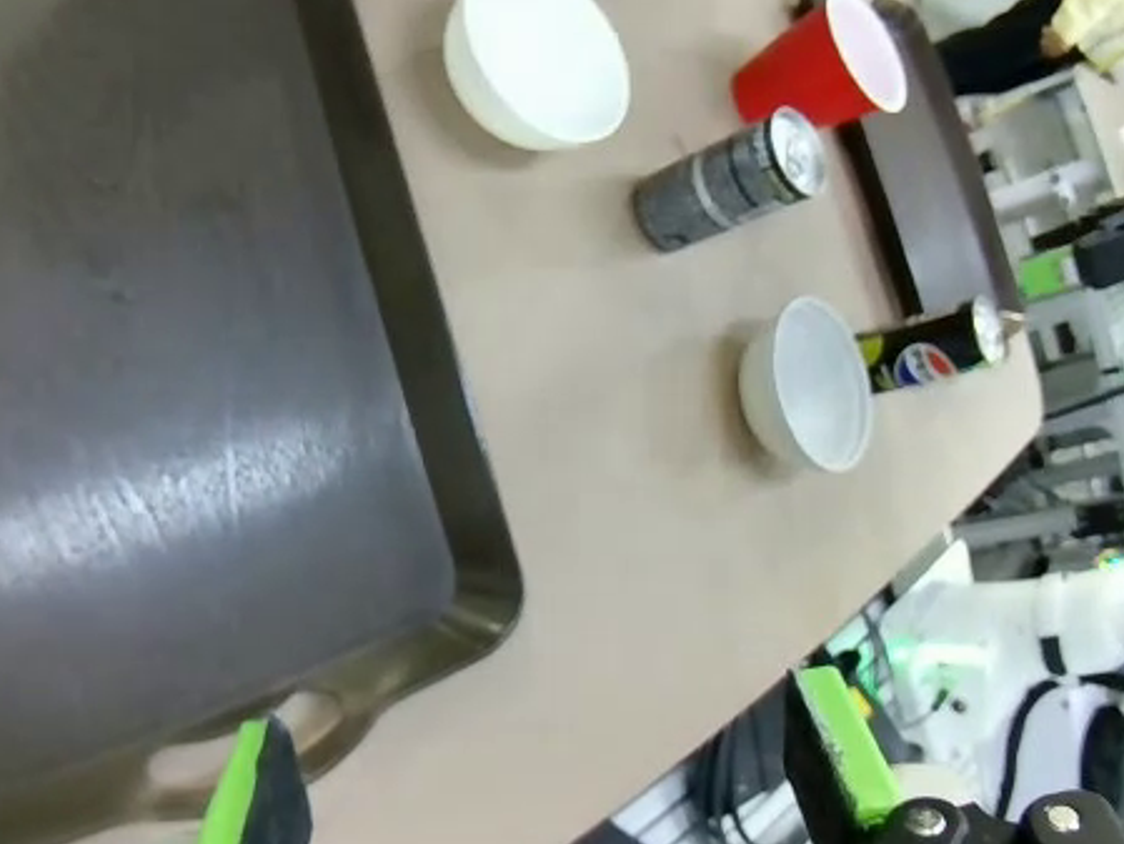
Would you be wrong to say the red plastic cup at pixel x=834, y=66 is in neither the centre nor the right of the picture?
Yes.
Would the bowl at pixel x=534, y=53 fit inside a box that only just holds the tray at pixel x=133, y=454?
Yes.
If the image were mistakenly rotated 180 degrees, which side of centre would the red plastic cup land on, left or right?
Left.
